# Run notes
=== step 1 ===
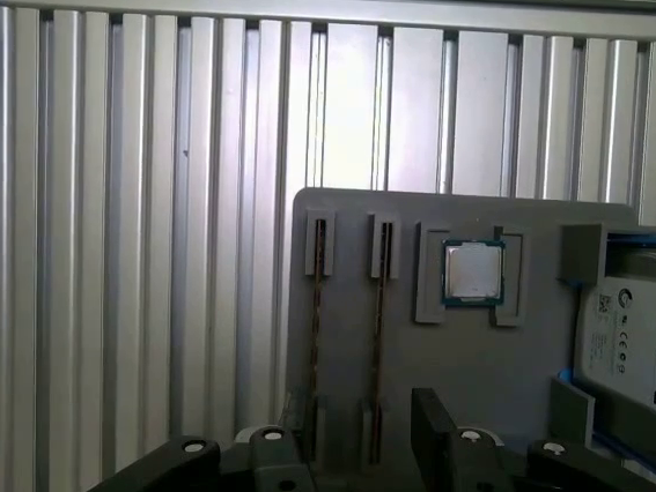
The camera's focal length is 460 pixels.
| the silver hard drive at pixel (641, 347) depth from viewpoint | 22 cm |
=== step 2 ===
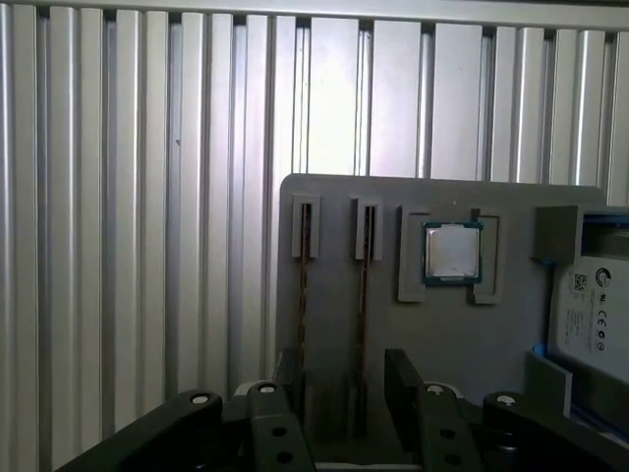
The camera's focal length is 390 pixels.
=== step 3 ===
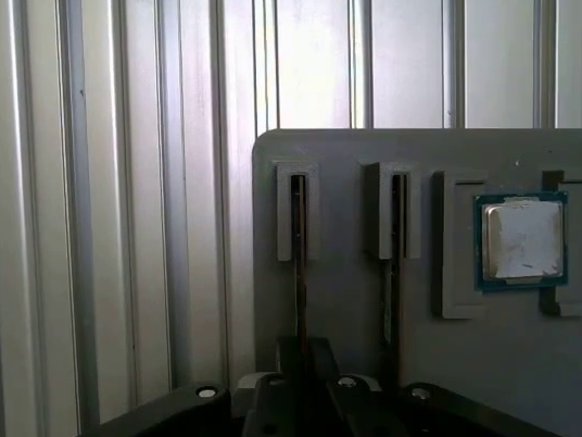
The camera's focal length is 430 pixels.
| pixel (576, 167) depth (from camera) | 18 cm |
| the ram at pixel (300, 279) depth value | 17 cm |
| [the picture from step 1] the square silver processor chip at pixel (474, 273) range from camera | 26 cm |
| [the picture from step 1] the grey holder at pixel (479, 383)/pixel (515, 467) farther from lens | the grey holder at pixel (479, 383) |
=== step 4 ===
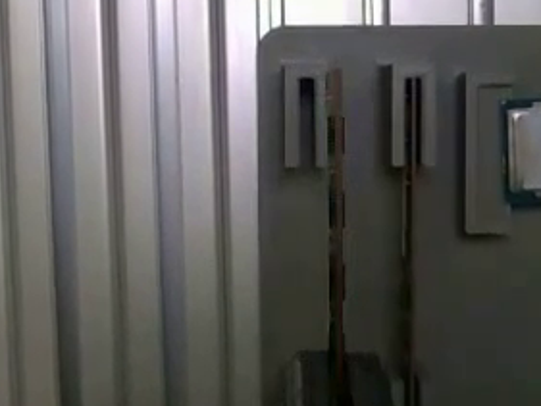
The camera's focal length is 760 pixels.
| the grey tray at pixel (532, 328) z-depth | 28 cm |
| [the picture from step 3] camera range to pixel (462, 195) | 17 cm |
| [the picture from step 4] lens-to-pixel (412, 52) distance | 27 cm |
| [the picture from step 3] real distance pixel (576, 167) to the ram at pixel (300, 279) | 12 cm |
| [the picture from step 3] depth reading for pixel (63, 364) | 18 cm |
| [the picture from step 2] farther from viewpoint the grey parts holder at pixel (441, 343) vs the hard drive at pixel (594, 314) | the grey parts holder |
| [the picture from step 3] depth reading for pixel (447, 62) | 18 cm |
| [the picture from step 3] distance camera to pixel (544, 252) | 17 cm |
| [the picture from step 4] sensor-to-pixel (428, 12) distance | 27 cm |
